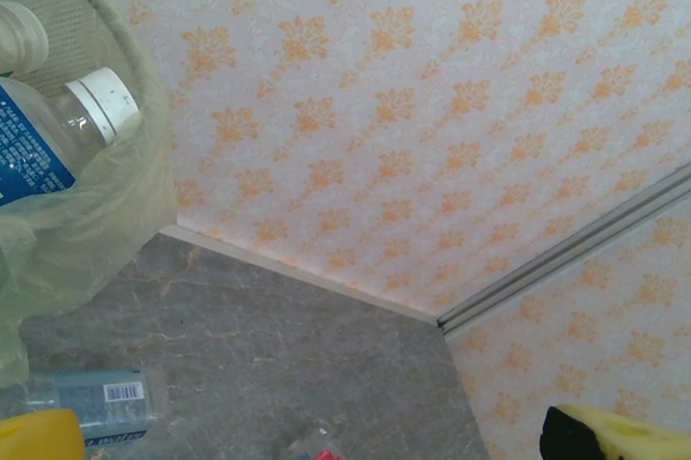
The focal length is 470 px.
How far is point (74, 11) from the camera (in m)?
0.279
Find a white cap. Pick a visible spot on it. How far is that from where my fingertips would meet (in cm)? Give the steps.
Where the fingertips would meet: at (308, 430), depth ≈ 9.4 cm
White cap: at (105, 97), depth ≈ 20.7 cm
Ahead = object depth - fingertip depth = 20.7 - 9.4 = 11.3 cm
Right of the fingertips ≈ -8.8 cm
Down from the fingertips ≈ -10.5 cm
Total distance = √(ahead² + right² + down²) = √(11.3² + (-8.8)² + (-10.5)²) = 17.8 cm
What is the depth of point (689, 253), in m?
0.710
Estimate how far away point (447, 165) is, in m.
0.650
